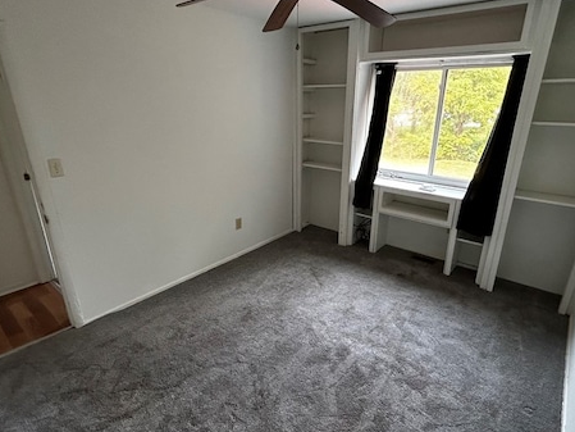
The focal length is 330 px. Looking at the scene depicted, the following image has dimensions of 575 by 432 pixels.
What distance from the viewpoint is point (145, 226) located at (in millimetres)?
2793

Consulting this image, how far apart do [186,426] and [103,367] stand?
77cm

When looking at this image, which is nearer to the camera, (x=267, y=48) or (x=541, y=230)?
(x=541, y=230)

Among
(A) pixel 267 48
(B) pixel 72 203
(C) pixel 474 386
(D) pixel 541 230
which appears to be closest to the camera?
(C) pixel 474 386

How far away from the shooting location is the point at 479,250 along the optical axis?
10.4 ft

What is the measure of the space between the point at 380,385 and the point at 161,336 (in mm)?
1545

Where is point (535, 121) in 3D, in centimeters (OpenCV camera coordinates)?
(193, -73, 252)

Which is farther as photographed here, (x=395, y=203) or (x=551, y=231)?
(x=395, y=203)

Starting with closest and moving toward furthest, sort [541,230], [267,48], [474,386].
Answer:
1. [474,386]
2. [541,230]
3. [267,48]

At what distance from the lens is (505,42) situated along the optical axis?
2517 mm

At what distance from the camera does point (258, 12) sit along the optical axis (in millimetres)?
2957

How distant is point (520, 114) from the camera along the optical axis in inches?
96.7

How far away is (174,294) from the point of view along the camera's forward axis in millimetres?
2951

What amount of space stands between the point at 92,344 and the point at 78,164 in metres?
1.25

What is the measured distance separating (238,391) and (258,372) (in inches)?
7.0

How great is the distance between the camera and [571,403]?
1641 millimetres

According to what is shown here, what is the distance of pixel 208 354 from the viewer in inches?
87.3

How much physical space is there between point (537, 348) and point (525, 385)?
0.42 meters

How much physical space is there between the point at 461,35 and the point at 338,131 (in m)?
1.52

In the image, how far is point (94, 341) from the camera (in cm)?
236

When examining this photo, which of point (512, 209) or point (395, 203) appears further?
point (395, 203)

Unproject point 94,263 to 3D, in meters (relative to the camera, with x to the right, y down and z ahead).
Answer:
(-1.45, 0.36, 2.53)

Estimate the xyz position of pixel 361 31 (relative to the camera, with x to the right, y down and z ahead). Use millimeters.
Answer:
(704, -1735, 3132)
